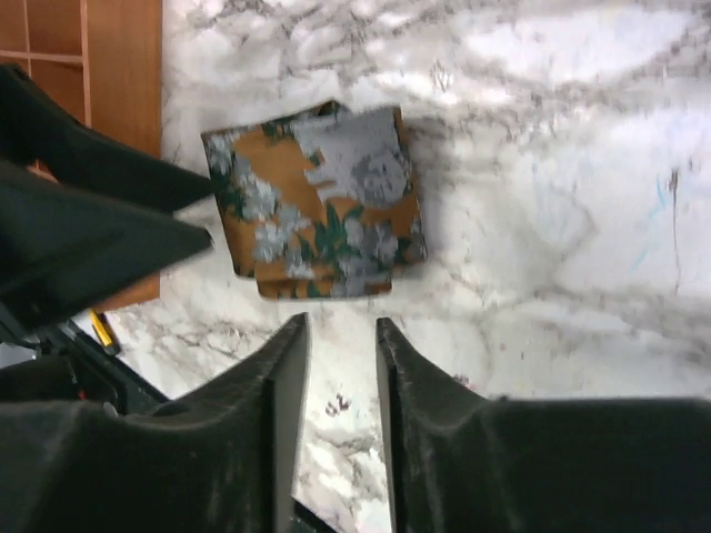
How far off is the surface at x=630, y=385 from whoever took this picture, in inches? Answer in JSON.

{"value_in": 6.6}

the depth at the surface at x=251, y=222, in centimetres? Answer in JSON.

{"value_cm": 19.5}

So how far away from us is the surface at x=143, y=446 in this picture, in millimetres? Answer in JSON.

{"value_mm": 42}

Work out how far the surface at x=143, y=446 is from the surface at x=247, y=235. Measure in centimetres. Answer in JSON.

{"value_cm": 16.3}

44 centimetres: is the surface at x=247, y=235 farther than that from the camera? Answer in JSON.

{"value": false}

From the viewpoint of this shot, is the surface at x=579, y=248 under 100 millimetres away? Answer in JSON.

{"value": false}

